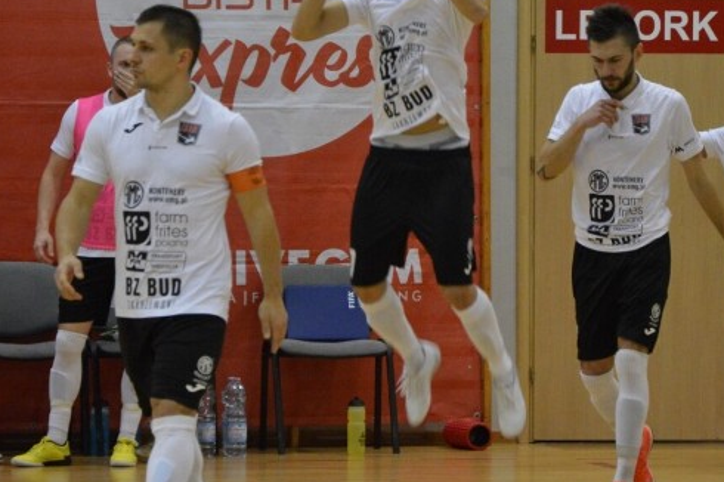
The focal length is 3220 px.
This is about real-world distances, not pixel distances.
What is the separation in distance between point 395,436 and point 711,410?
2.41 meters

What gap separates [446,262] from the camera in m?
12.2

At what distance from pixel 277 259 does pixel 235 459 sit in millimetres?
8538

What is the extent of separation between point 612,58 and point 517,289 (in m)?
7.84

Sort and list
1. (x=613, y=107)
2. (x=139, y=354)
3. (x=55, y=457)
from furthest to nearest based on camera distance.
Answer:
(x=55, y=457) → (x=613, y=107) → (x=139, y=354)

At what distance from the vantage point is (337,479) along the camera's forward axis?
1622 centimetres

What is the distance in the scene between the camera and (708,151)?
647 inches

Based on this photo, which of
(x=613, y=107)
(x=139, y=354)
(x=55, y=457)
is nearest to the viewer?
(x=139, y=354)

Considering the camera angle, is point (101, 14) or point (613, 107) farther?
point (101, 14)

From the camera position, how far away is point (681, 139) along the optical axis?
12972mm

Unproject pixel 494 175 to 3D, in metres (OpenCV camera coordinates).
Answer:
(0.84, -0.42, 20.44)

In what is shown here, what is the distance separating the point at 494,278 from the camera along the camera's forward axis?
805 inches

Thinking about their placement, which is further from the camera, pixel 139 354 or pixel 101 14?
pixel 101 14

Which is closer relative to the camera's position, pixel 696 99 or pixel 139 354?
pixel 139 354

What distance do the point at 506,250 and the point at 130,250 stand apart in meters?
10.4

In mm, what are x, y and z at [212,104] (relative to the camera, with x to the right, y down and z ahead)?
(-484, -441, 10394)

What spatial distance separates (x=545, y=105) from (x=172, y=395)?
10.6m

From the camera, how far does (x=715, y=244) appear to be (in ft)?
66.7

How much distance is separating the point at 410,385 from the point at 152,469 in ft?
10.6

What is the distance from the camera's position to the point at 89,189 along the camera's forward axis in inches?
410

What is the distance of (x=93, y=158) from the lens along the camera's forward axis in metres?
10.5

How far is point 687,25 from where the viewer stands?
2032 cm

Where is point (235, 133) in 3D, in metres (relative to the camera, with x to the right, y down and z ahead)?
(-0.40, -0.34, 10.29)
